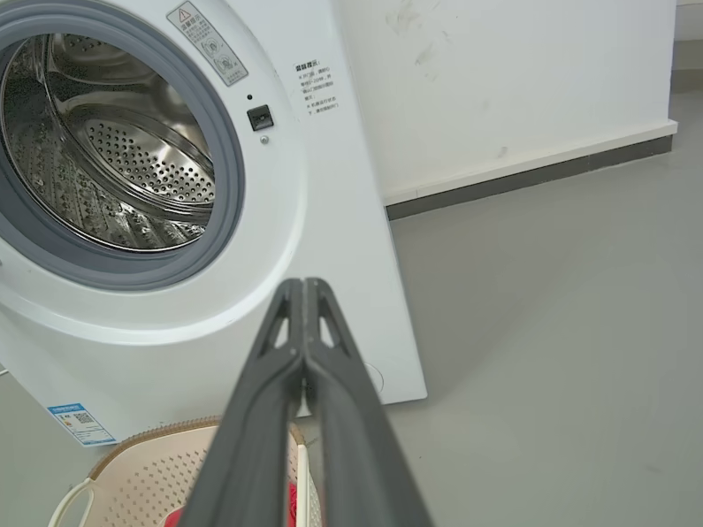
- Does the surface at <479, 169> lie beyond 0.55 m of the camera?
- Yes
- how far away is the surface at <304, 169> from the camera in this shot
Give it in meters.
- About 0.456 m from the camera.
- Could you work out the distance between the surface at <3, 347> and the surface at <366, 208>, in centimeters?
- approx 56.8 cm
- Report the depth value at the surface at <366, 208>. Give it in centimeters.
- Approximately 47.8 cm.
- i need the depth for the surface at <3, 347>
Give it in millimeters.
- It's 583 mm away.
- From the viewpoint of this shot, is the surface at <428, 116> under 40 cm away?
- No
